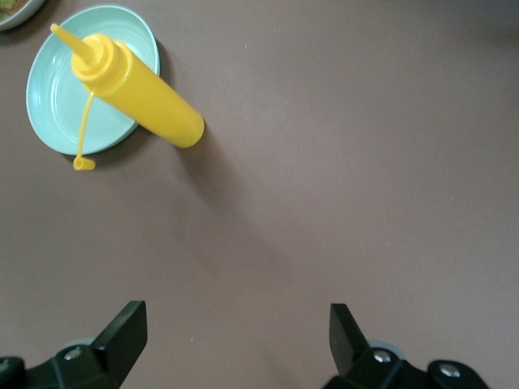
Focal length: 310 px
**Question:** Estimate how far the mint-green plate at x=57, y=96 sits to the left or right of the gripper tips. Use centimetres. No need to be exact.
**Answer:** Should be 26 cm left.

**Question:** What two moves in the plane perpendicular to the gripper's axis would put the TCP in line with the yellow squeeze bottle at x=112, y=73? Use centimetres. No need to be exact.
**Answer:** You'd move 10 cm left and 14 cm up.

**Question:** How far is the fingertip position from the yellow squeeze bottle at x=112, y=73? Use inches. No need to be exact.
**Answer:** It measures 8 in.

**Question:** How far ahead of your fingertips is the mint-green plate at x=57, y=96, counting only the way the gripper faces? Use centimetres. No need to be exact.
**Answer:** 28 cm forward.

